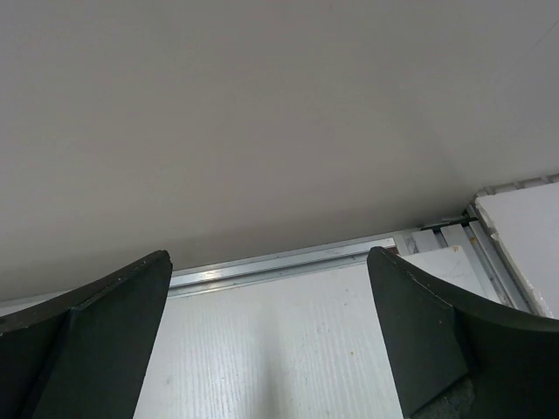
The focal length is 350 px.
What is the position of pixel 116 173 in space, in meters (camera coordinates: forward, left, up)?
(0.218, 0.104, 0.025)

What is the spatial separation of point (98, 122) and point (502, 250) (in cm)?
32.7

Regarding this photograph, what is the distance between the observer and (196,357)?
0.27 meters

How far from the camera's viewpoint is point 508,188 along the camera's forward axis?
336mm

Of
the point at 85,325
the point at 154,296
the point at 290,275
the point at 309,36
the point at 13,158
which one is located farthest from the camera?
the point at 290,275

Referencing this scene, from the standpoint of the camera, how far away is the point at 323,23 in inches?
6.52

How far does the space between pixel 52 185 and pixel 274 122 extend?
0.475 feet

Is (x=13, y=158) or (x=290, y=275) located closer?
(x=13, y=158)

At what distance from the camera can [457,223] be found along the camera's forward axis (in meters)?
0.34

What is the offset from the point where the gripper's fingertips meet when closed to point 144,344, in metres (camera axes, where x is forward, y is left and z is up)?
(-0.029, 0.043, -0.027)

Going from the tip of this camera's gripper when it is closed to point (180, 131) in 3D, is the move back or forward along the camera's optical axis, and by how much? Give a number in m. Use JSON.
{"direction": "forward", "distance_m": 0.053}

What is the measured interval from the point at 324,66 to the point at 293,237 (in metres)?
0.18

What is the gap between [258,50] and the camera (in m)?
0.17

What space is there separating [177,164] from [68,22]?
97mm

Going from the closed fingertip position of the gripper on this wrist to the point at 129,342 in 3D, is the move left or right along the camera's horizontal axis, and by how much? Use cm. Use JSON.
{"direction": "left", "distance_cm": 4.3}

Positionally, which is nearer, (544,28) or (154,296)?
(154,296)

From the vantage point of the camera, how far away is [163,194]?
0.24 meters

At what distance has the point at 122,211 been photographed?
25.0 centimetres

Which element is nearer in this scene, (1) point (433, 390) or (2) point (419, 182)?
(1) point (433, 390)

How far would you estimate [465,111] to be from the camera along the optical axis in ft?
0.78

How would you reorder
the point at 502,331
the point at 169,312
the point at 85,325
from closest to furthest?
the point at 502,331 → the point at 85,325 → the point at 169,312

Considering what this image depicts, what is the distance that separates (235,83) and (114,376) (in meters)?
0.14

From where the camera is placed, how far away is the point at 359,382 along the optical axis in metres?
0.25

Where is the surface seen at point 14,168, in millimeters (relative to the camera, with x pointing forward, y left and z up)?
(198, 155, 26)

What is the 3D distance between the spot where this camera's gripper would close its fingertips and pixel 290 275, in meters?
0.17

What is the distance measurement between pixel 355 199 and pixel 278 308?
0.372ft

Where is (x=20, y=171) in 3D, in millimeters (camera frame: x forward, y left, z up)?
(201, 153, 24)
